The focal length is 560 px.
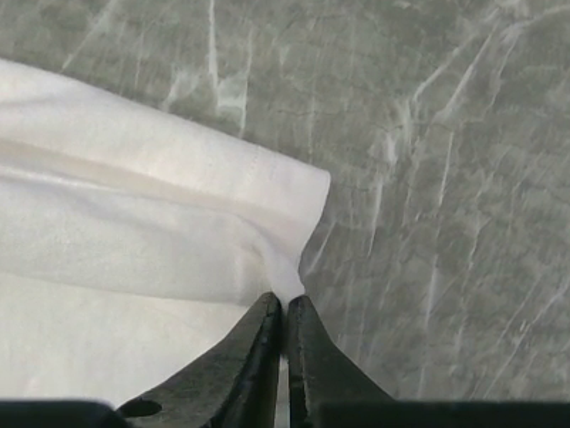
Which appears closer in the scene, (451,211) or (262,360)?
(262,360)

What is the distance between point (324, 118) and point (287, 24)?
0.102ft

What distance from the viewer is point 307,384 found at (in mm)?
85

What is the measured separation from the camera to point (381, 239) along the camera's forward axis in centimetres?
19.3

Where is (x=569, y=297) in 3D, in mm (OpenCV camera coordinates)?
(116, 34, 223)

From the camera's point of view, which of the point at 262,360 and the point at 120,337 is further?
the point at 120,337

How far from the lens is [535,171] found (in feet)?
0.699

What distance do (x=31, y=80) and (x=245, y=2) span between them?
0.066 metres

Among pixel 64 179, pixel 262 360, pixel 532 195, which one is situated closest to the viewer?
pixel 262 360

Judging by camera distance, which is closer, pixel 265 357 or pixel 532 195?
pixel 265 357

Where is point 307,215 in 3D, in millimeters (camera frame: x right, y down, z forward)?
(7, 1, 176)

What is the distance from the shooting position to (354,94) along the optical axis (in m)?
0.186

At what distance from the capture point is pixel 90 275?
0.520 feet

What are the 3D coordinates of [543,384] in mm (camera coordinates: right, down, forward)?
(106, 70, 222)

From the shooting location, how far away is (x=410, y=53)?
0.192 m

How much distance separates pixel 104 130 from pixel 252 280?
6.0cm

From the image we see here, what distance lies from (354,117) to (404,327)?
0.076 metres

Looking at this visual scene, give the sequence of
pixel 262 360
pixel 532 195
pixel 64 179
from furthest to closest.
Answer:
pixel 532 195 → pixel 64 179 → pixel 262 360

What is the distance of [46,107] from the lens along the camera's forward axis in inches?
5.96

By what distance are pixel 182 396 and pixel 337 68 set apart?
0.430ft

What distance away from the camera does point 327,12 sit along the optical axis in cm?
18.2

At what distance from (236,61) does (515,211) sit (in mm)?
119

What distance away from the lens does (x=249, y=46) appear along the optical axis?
17.4cm
